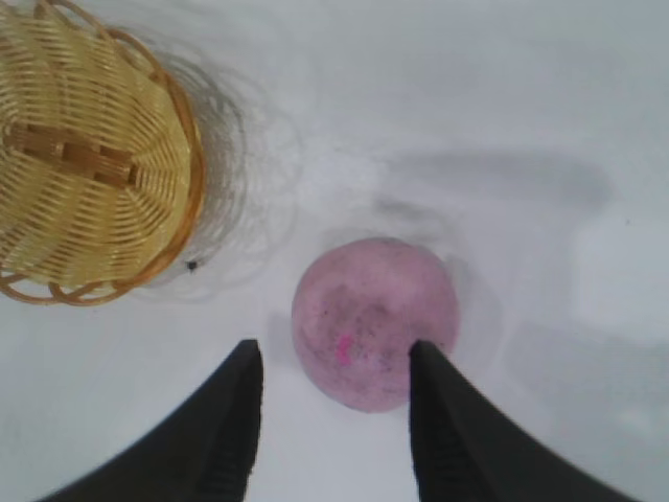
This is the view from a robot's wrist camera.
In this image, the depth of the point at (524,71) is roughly 23 centimetres.
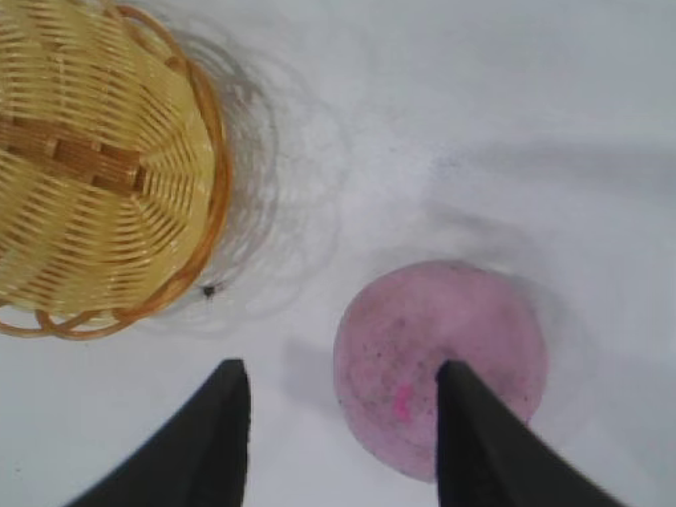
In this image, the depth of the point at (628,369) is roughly 23 centimetres.
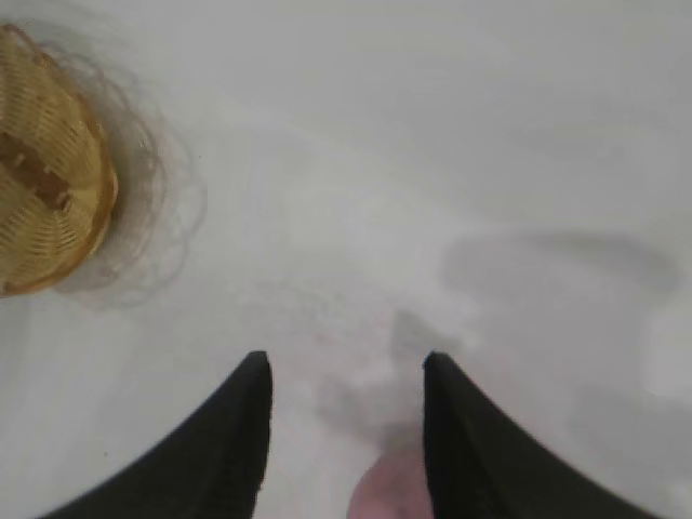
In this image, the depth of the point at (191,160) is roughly 32 centimetres.
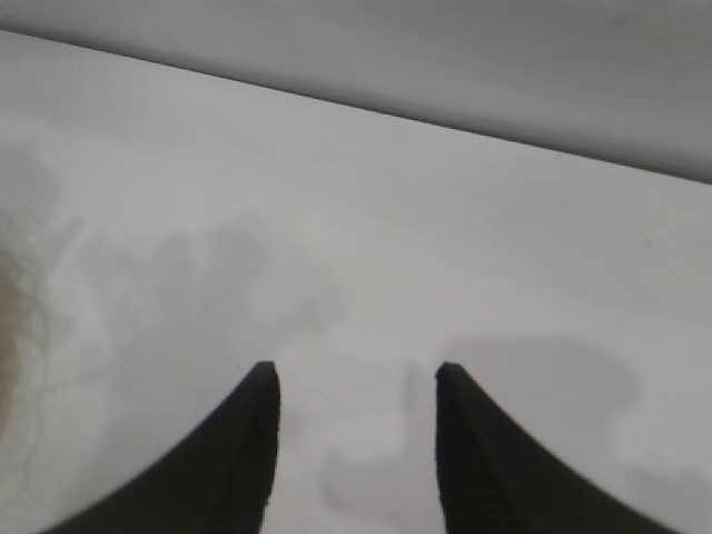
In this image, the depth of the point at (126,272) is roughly 39 centimetres.
